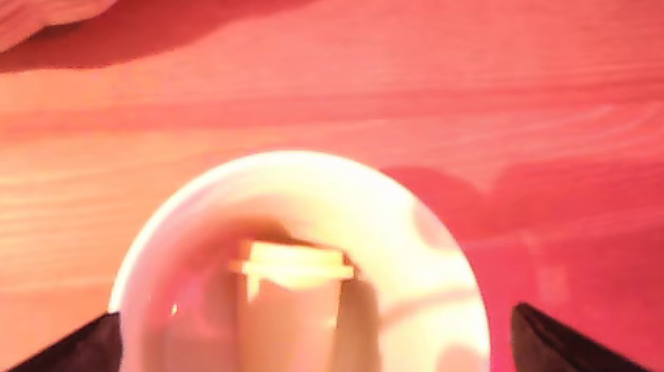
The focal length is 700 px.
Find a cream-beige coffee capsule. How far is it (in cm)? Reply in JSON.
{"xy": [287, 326], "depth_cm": 18.4}
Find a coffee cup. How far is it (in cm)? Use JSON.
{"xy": [404, 247], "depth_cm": 16.7}
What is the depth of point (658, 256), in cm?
25.6
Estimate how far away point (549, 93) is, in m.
0.27
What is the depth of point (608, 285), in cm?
25.0
